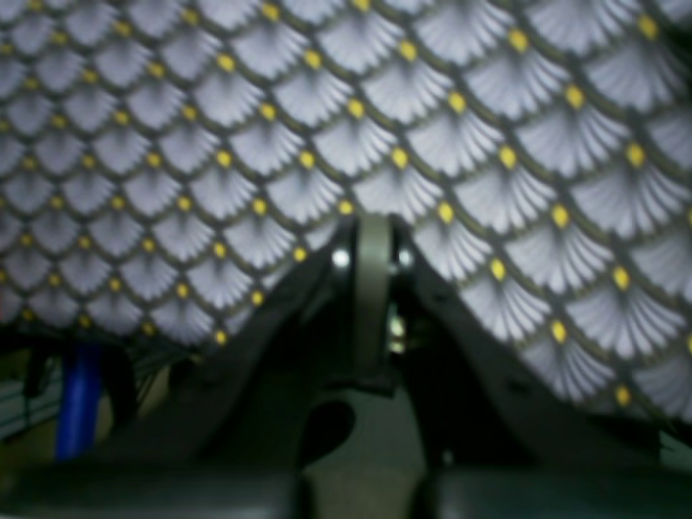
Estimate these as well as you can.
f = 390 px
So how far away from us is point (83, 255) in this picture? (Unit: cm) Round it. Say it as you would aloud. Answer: Twenty centimetres
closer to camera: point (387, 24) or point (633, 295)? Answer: Point (633, 295)
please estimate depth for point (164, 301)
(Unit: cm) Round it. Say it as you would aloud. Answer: Nineteen centimetres
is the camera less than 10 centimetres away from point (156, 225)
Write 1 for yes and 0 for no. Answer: 0
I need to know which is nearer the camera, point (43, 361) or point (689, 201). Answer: Point (689, 201)
